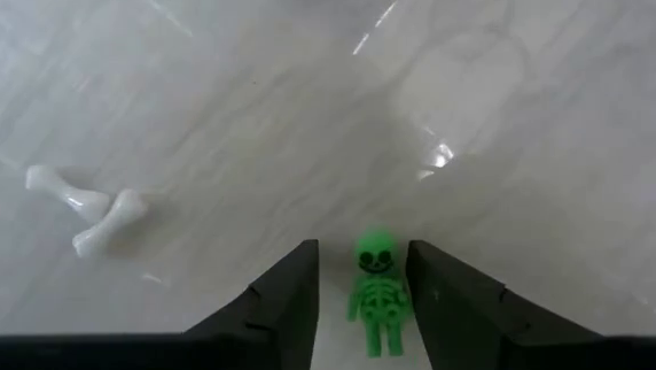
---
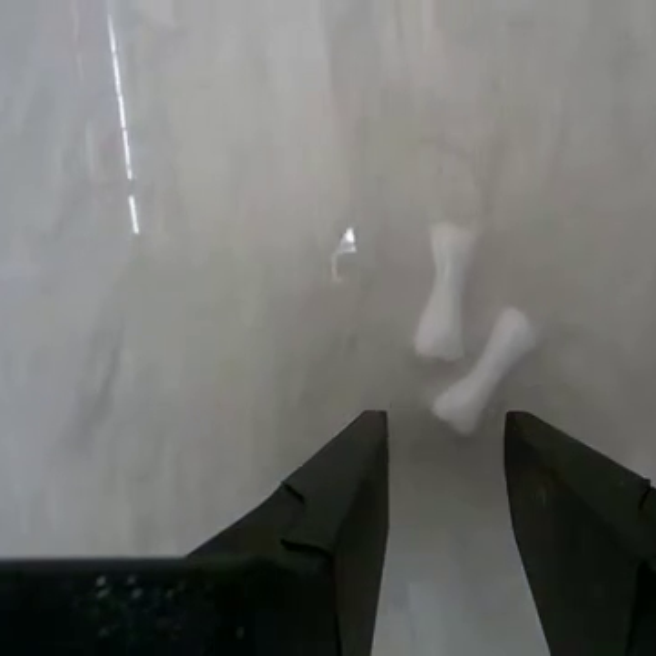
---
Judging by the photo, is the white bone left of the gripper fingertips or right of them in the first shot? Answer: left
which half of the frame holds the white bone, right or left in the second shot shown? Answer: right
